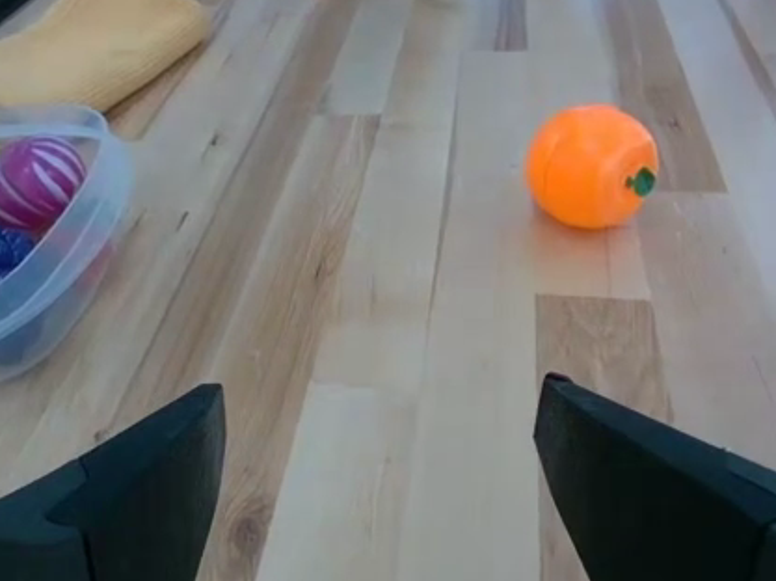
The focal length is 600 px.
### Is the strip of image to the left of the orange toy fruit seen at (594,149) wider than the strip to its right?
Yes

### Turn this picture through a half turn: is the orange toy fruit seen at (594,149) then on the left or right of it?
Left

